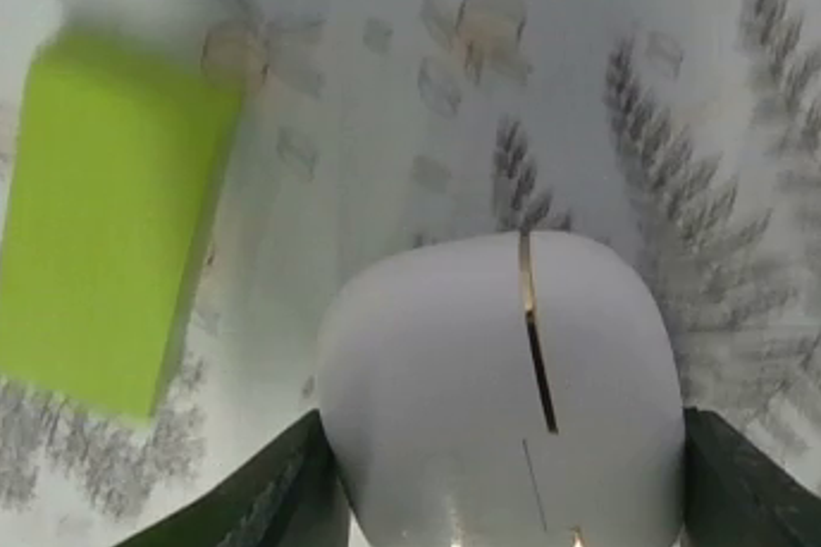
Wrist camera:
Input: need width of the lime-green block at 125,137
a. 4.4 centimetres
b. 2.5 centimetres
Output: b
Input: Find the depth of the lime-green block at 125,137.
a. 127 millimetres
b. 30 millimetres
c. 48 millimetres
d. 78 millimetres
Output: a
